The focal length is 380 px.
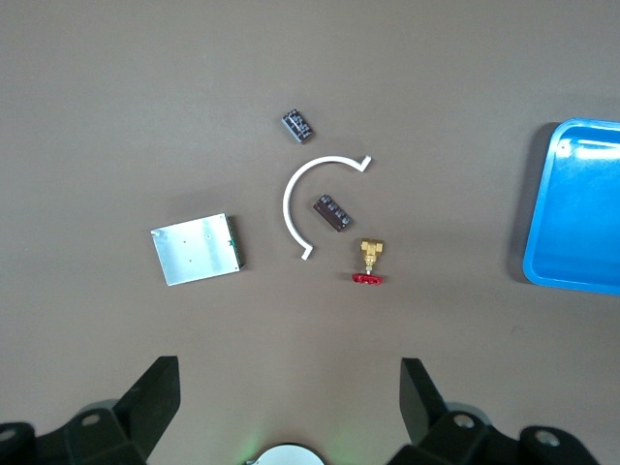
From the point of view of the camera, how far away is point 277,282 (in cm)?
66.0

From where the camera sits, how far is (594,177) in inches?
23.56

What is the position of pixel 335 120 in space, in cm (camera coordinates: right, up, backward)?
(3.7, 18.8, -60.8)

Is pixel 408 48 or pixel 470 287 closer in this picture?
pixel 408 48

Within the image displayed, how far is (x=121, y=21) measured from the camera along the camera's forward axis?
1.962ft

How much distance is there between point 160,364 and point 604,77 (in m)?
0.728

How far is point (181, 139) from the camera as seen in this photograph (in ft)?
2.052

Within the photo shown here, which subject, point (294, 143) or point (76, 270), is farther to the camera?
point (76, 270)

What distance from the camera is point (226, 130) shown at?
0.619 m

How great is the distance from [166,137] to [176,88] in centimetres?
8.0

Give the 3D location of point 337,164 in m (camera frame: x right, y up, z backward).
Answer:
(0.040, 0.120, -0.620)

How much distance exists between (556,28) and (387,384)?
2.102ft

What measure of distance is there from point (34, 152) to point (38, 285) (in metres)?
0.240

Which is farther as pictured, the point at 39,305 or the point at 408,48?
the point at 39,305

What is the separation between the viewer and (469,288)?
0.642m

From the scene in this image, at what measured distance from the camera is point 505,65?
57.9 centimetres

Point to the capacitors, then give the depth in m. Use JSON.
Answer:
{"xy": [297, 126], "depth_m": 0.587}

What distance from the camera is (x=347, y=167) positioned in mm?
619
